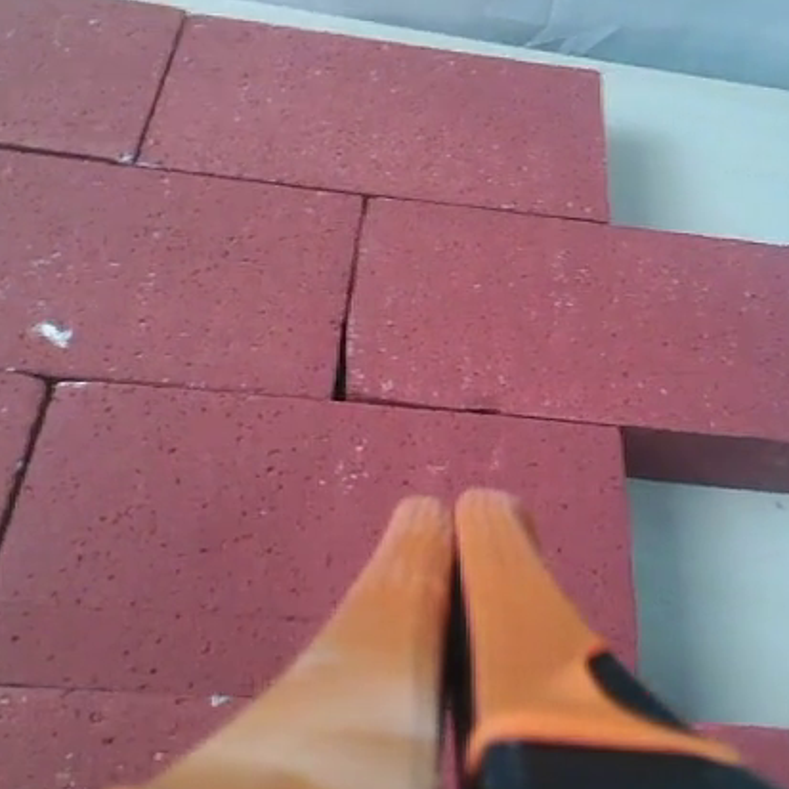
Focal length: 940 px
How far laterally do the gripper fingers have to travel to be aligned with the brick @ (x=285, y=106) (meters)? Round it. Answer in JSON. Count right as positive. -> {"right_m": -0.09}
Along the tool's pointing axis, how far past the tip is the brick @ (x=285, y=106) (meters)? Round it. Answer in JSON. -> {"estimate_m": 0.40}
